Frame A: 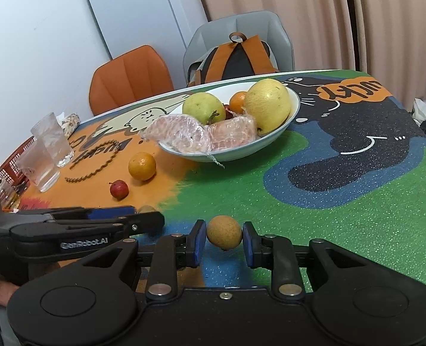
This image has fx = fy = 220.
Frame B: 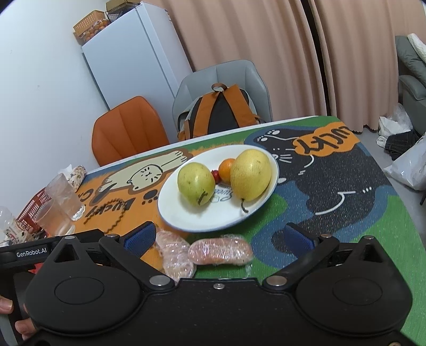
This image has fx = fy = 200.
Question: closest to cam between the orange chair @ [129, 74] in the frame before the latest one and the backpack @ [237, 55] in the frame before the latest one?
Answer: the backpack

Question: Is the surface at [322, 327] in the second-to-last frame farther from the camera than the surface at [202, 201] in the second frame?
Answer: no

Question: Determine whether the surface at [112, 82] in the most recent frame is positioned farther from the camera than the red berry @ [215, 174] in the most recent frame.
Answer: yes

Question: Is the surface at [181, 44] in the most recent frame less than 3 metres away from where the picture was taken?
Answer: yes

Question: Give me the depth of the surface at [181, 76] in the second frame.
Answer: approx. 1.142 metres

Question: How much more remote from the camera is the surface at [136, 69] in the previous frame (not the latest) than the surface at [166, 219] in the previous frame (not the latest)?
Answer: approx. 0.825 metres

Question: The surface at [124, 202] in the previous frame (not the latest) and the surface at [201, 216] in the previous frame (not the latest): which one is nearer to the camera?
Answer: the surface at [201, 216] in the previous frame (not the latest)

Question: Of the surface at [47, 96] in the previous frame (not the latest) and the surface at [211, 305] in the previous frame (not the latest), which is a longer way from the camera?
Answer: the surface at [47, 96] in the previous frame (not the latest)

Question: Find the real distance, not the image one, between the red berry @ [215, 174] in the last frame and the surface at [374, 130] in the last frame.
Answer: approx. 1.890 metres

